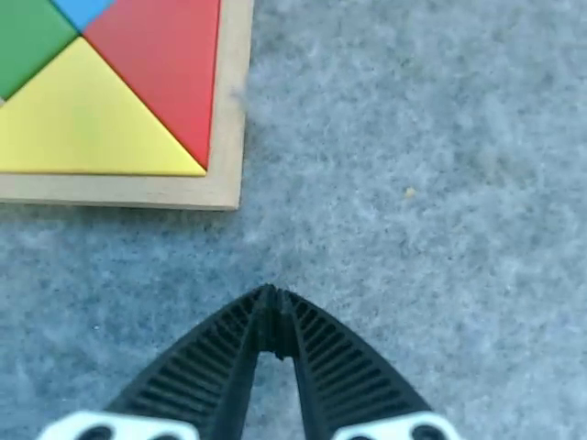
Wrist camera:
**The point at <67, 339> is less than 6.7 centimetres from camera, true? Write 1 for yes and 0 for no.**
0

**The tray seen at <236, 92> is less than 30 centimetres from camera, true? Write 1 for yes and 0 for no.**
1

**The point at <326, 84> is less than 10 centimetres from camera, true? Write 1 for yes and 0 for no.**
0

